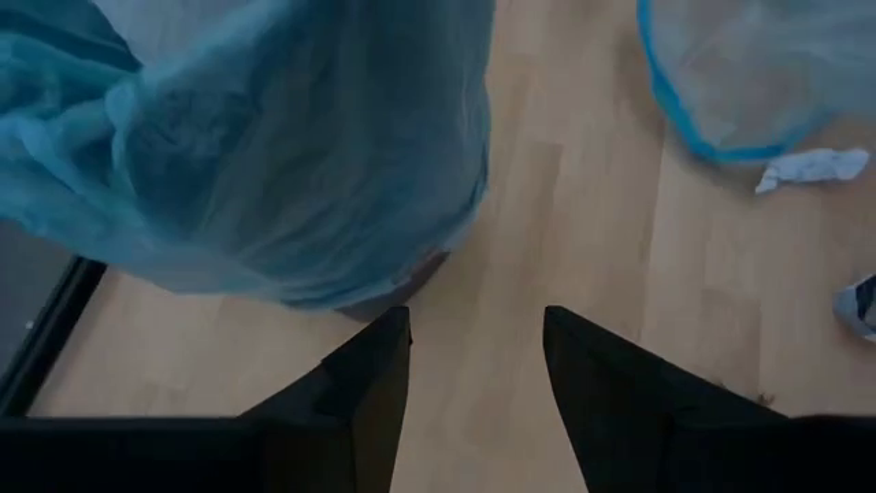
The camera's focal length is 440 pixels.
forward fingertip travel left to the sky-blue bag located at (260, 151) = 2.6 cm.
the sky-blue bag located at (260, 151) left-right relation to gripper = Left.
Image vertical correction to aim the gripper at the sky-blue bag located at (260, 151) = Up.
